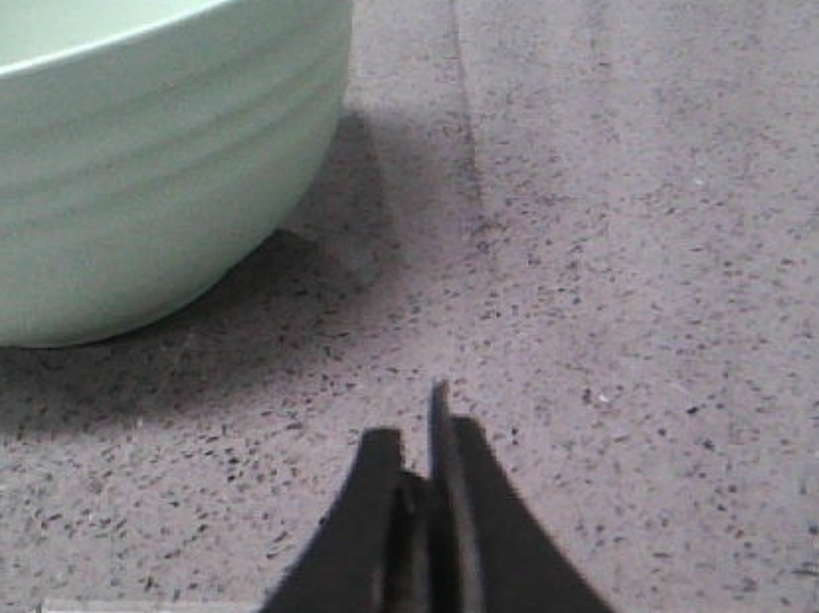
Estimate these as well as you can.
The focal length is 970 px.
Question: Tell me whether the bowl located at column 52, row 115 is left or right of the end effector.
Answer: left

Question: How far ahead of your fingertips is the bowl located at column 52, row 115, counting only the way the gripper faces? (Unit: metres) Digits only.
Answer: 0.097

